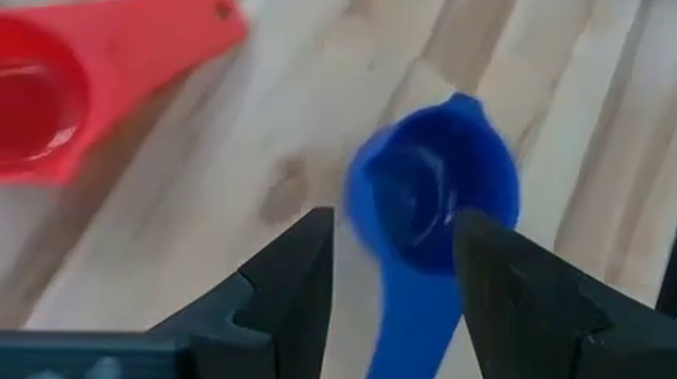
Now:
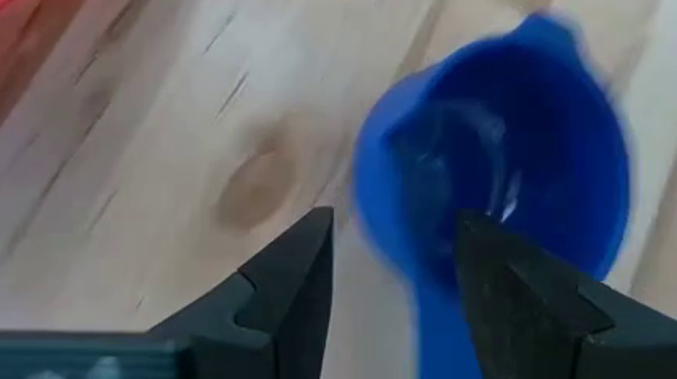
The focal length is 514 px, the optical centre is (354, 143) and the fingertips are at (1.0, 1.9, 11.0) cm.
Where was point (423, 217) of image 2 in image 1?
[392, 218]
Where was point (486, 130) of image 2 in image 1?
[434, 164]
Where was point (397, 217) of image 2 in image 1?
[375, 219]
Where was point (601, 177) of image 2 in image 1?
[502, 192]
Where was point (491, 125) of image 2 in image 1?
[436, 161]
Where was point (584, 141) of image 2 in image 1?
[491, 170]
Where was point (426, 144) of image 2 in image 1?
[393, 172]
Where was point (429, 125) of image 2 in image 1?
[395, 160]
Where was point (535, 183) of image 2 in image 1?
[465, 199]
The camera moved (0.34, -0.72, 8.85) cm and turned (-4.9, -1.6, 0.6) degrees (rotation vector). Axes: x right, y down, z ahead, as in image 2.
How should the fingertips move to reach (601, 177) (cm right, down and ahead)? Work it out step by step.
In image 1: (502, 192)
Lens distortion: small
With the camera's turn undone = (502, 192) rotated by (4.9, 1.6, -0.6) degrees = (517, 146)
Shift in x = 517 - 601 = -84 px
Pixels from centre = 517 - 354 = 163 px
Depth = (focal length * move right - pixels from centre * move ahead) / shift = (514 * 0.34 - 163 * 8.85) / (-84) = (174.76 - 1442.55) / (-84) = -1267.79 / (-84) = 15.1 cm
Right of the camera = (x - centre x) * depth / focal length = (601 - 354) * 15.1 / 514 = 7.3 cm
Down from the camera = (y - centre y) * depth / focal length = (177 - 143) * 15.1 / 514 = 1.0 cm
From the fingertips = (right, down, depth) - fingertips = (7.3, 1.0, 15.1) - (1.0, 1.9, 11.0) = (6.3, -0.9, 4.1) cm
Between the fingers? no
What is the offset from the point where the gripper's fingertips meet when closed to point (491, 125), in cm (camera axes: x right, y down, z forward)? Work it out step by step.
In image 1: (436, 161)
Lens distortion: small
With the camera's turn undone = (436, 161) rotated by (4.9, 1.6, -0.6) degrees = (451, 116)
Shift in x = 451 - 491 = -40 px
Pixels from centre = 451 - 354 = 97 px
Depth = (focal length * move right - pixels from centre * move ahead) / shift = (514 * 0.34 - 97 * 8.85) / (-40) = (174.76 - 858.45) / (-40) = -683.69 / (-40) = 17.1 cm
Right of the camera = (x - centre x) * depth / focal length = (491 - 354) * 17.1 / 514 = 4.6 cm
Down from the camera = (y - centre y) * depth / focal length = (125 - 143) * 17.1 / 514 = -0.6 cm
From the fingertips = (right, down, depth) - fingertips = (4.6, -0.6, 17.1) - (1.0, 1.9, 11.0) = (3.6, -2.5, 6.1) cm
Between the fingers? no
